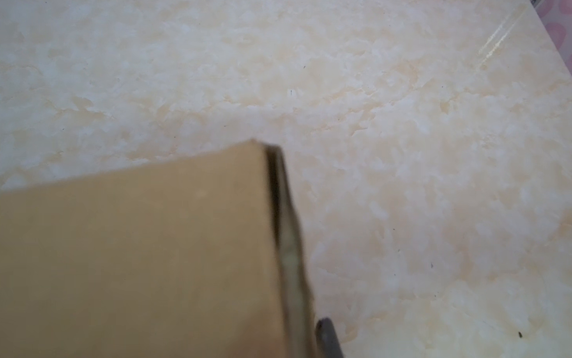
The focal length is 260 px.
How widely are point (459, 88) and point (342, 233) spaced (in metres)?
0.285

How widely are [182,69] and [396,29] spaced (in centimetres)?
33.8

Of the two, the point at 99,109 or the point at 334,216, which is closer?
the point at 334,216

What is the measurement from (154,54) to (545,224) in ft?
1.840

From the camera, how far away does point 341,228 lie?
0.971 ft

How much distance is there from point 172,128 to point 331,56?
0.245m

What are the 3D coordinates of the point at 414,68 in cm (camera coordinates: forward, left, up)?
(39.0, -20.0, 15.9)

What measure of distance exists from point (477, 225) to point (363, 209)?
0.142 meters

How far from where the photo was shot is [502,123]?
35.3cm

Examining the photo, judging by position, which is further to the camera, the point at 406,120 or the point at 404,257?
the point at 406,120

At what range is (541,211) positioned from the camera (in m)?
0.303

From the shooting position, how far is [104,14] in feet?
1.377

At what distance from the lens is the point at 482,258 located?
282mm

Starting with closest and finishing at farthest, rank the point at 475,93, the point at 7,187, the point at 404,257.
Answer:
the point at 404,257 < the point at 7,187 < the point at 475,93

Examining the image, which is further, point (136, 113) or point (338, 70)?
point (338, 70)

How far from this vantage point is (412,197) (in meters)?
0.311

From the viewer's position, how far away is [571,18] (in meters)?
0.431

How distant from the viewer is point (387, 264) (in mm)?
281

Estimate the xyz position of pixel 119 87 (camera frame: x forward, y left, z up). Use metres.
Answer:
(0.369, 0.215, 0.111)

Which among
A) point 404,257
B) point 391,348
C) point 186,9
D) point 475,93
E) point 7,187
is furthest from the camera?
point 186,9

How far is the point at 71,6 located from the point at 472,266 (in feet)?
2.096

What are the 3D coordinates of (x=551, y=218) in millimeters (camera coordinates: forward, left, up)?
(300, -339, -46)

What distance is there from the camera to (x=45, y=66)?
0.381 m
